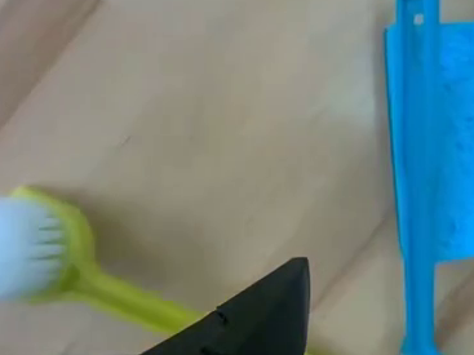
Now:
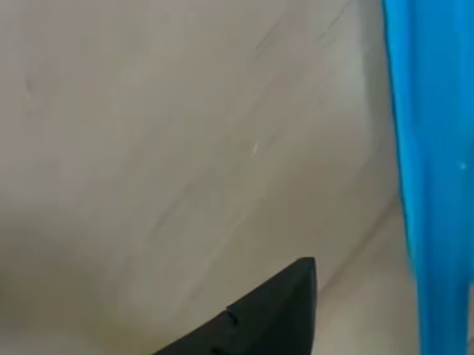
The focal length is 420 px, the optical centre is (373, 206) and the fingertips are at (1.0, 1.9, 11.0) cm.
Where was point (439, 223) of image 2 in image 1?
[418, 222]
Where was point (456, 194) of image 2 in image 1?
[428, 205]
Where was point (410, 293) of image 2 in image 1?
[401, 269]
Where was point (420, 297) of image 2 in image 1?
[405, 273]
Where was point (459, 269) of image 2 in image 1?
[430, 254]
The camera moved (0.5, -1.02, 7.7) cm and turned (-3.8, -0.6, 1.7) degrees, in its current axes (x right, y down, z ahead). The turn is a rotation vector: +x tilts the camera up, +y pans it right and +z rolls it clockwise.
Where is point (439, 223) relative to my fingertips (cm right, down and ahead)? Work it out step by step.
In image 1: (418, 222)
Lens distortion: small
Without the rotation = (418, 222) rotated by (3.8, 0.6, -1.7) degrees = (422, 193)
Parallax in y = 193 - 223 = -30 px
Pixels from centre = 193 - 206 = -13 px
Depth = (focal length * move down - pixels from centre * move ahead) / parallax = (420 * (-1.02) - (-13) * 7.7) / (-30) = (-428.4 - (-100.1)) / (-30) = -328.3 / (-30) = 10.9 cm
Right of the camera = (x - centre x) * depth / focal length = (439 - 373) * 10.9 / 420 = 1.7 cm
Down from the camera = (y - centre y) * depth / focal length = (223 - 206) * 10.9 / 420 = 0.4 cm
Offset = (right, down, depth) - fingertips = (1.7, 0.4, 10.9) - (1.0, 1.9, 11.0) = (0.7, -1.5, -0.1) cm
Between the fingers? maybe
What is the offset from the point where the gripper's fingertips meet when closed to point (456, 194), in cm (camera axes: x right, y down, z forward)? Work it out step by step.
In image 1: (428, 205)
Lens distortion: small
Without the rotation = (428, 205) rotated by (3.8, 0.6, -1.7) degrees = (432, 175)
Parallax in x = 432 - 456 = -24 px
Pixels from centre = 432 - 373 = 59 px
Depth = (focal length * move right - pixels from centre * move ahead) / parallax = (420 * 0.5 - 59 * 7.7) / (-24) = (210 - 454.3) / (-24) = -244.3 / (-24) = 10.2 cm
Right of the camera = (x - centre x) * depth / focal length = (456 - 373) * 10.2 / 420 = 2.0 cm
Down from the camera = (y - centre y) * depth / focal length = (194 - 206) * 10.2 / 420 = -0.3 cm
Offset = (right, down, depth) - fingertips = (2.0, -0.3, 10.2) - (1.0, 1.9, 11.0) = (1.0, -2.2, -0.8) cm
Between the fingers? no
